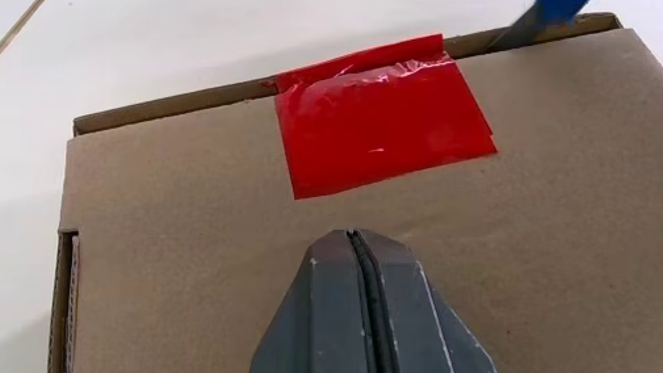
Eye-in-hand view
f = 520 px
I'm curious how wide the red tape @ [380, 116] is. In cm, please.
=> About 5 cm.
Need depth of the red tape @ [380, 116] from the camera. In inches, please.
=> About 5 in.
